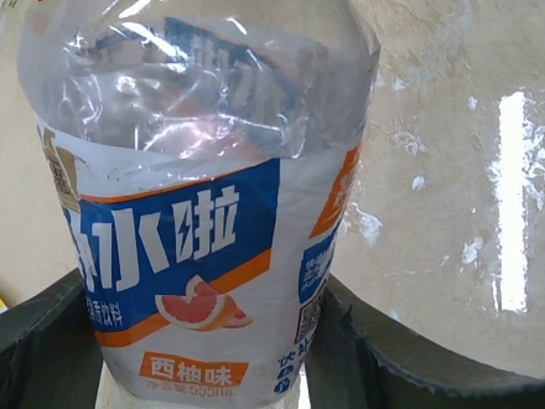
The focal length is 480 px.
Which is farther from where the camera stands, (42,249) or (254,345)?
(42,249)

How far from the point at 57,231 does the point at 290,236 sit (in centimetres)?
39.1

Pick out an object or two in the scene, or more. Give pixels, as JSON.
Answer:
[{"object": "clear bottle", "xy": [198, 124]}]

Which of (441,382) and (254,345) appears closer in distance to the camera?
(441,382)

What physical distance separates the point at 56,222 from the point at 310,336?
1.226ft

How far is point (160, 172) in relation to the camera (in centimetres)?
7.5

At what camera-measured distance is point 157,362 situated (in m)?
0.105

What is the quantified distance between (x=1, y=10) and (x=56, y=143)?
33.8 cm

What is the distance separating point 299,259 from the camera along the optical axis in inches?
3.60

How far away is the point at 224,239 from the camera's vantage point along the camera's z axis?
0.275 feet

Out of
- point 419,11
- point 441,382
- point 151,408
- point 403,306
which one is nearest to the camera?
point 441,382

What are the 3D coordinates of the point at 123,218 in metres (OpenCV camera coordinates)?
(-0.025, 0.002, 0.081)

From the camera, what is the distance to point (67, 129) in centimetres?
7.6

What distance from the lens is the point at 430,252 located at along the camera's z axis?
13.88 inches

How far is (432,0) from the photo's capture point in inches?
14.96

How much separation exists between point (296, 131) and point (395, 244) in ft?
0.977

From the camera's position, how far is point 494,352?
33.4 centimetres

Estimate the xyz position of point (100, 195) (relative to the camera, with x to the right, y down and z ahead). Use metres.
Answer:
(-0.029, -0.002, 0.079)
